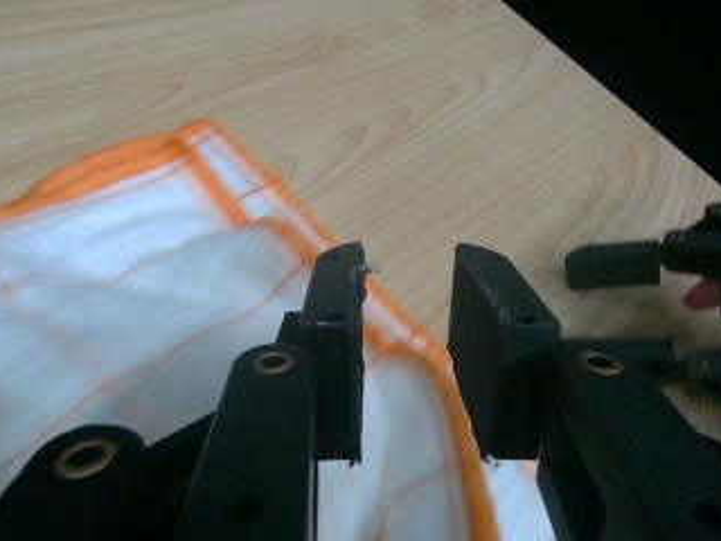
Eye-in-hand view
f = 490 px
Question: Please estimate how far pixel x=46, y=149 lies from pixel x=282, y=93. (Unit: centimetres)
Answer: 11.3 cm

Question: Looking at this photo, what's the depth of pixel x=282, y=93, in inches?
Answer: 10.0 in

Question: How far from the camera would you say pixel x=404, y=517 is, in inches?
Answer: 6.3 in

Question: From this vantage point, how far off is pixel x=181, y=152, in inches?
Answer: 8.4 in

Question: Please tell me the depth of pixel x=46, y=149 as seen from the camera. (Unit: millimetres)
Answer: 192 mm

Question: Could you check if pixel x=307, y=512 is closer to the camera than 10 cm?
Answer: yes

